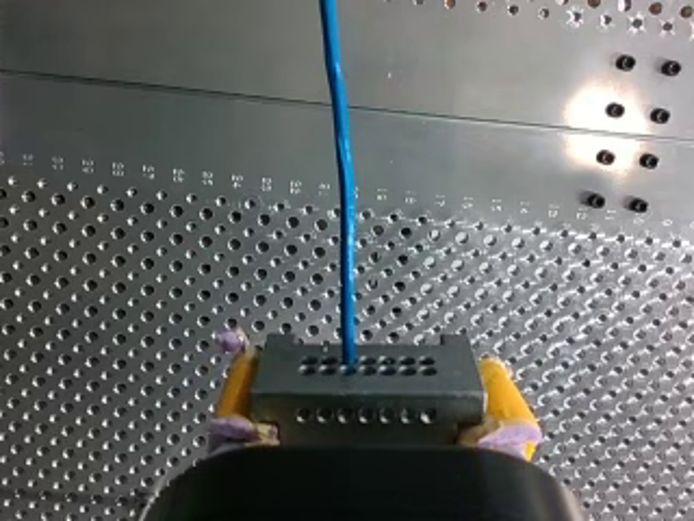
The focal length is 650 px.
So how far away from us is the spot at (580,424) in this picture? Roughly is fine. Roughly 50 centimetres.
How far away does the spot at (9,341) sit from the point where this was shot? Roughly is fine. Roughly 48 centimetres.
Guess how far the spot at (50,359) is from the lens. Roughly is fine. Roughly 49 centimetres.
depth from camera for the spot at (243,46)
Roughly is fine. Roughly 42 centimetres.
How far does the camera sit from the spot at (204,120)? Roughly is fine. Roughly 44 centimetres.
